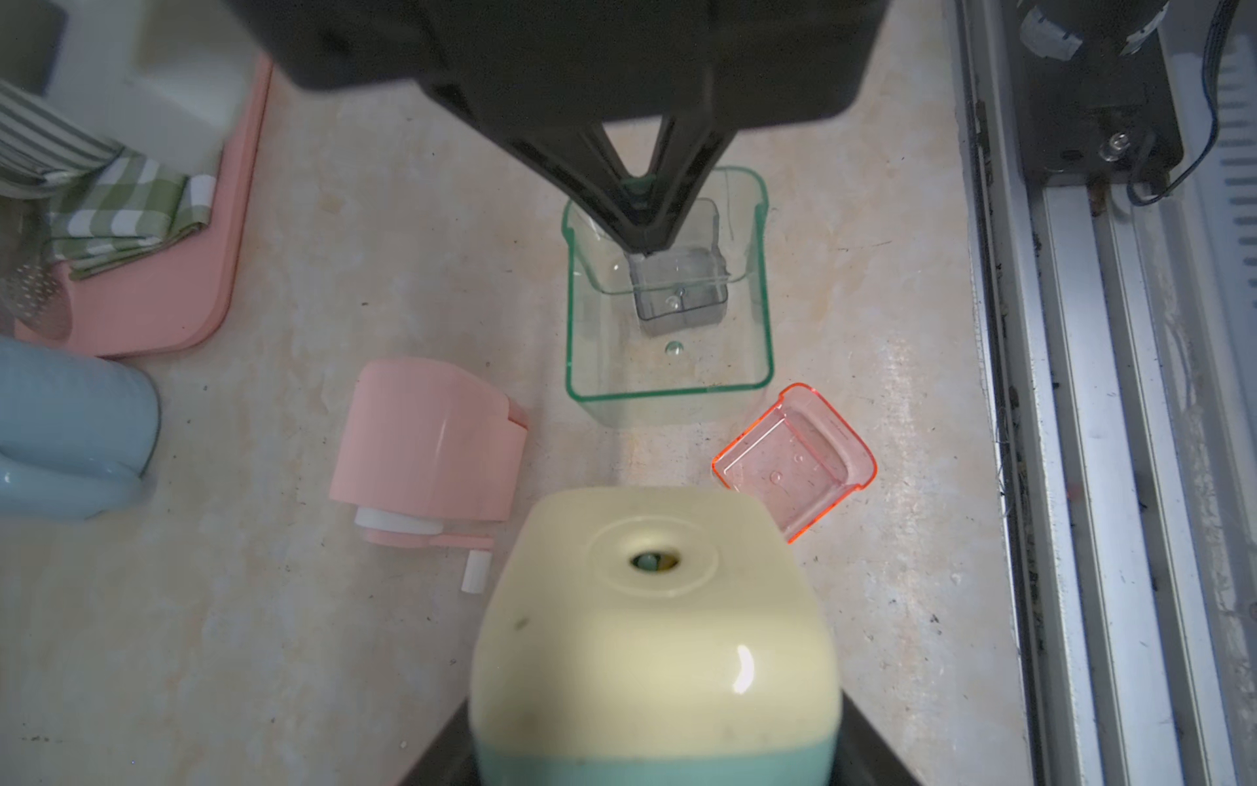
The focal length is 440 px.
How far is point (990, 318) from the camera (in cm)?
23.4
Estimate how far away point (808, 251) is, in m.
0.256
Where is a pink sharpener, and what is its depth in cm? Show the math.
Pixel: (430, 443)
Endpoints: (340, 448), (514, 492)
Apparent size = √((514 − 340)² + (492 − 448)²) = 179 px
True size ≈ 7.9 cm
Depth = focal length × true size / apparent size = 440 × 7.9 / 179 = 19.4 cm
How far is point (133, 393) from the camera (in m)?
0.279
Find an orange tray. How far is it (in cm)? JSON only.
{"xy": [797, 460], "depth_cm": 22.8}
